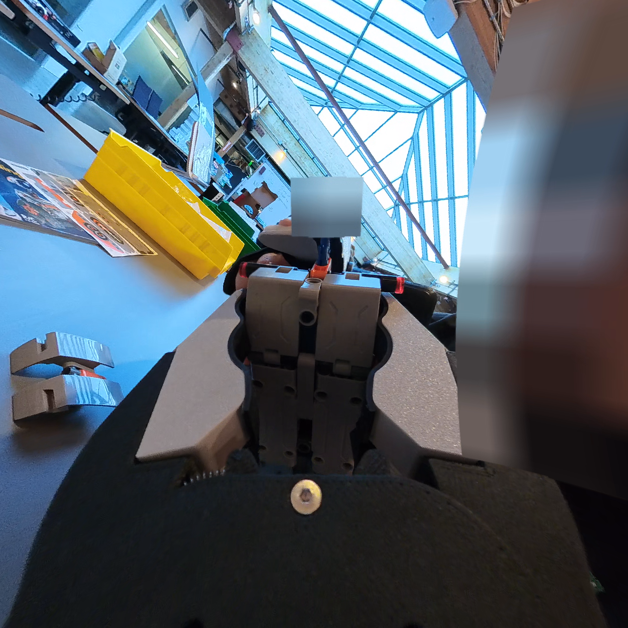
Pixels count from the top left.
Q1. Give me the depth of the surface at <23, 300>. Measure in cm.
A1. 21.3

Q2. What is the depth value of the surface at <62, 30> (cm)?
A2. 186.2

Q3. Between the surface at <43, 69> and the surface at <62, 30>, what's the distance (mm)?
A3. 3241

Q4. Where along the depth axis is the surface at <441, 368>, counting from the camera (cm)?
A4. 8.3

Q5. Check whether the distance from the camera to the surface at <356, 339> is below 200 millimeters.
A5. yes

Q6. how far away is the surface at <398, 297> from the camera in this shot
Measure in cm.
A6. 24.4

